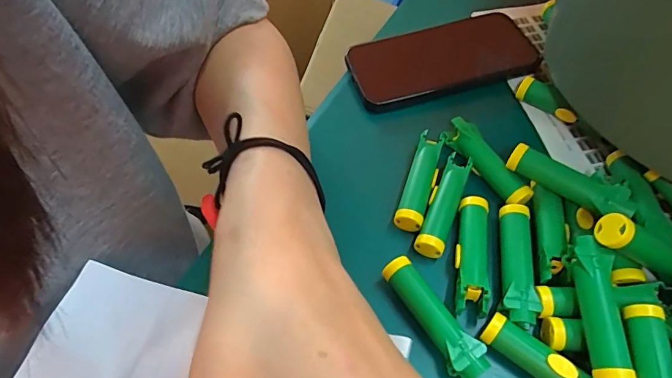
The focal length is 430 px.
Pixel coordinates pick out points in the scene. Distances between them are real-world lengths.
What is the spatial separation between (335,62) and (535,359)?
2.274 feet

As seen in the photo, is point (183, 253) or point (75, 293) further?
point (183, 253)

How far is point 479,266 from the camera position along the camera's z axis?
27.0 centimetres

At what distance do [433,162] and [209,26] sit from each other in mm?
178

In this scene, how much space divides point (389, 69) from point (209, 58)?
178mm

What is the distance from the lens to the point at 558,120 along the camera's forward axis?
1.142 feet

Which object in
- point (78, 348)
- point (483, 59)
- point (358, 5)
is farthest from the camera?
point (358, 5)

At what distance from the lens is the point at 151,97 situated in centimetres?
27.2

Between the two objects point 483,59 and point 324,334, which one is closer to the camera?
point 324,334

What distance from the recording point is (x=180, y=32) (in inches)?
9.36

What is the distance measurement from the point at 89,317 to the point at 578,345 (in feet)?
0.98

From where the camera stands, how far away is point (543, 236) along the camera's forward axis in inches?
11.08

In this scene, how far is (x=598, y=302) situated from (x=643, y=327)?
0.02 metres

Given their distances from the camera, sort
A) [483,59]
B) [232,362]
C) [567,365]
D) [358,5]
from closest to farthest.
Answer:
1. [232,362]
2. [567,365]
3. [483,59]
4. [358,5]

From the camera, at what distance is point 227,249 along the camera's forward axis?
136 millimetres

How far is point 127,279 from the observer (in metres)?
0.29

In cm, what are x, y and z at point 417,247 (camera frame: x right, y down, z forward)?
(5.5, 4.0, 28.8)

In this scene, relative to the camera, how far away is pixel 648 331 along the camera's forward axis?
0.22m

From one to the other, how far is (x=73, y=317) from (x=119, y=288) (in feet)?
0.10

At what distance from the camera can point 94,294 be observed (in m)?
0.28

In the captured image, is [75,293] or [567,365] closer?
[567,365]

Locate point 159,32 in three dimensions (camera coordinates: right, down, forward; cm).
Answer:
(-9.2, -8.1, 23.1)

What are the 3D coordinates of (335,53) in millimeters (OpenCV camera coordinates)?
(0, -251, 821)
